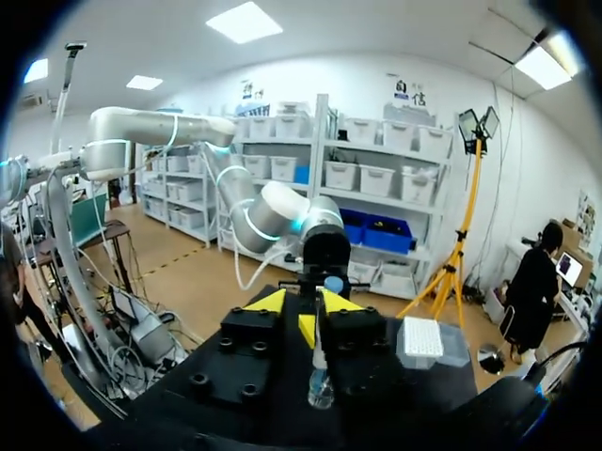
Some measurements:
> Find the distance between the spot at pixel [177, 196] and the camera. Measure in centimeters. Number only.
254.1
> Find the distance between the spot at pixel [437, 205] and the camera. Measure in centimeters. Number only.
164.0
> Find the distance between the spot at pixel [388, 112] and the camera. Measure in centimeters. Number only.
175.3
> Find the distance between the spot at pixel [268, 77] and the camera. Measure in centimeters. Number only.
213.2
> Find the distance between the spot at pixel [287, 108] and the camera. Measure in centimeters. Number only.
170.5
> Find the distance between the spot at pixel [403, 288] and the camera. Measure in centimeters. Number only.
165.6
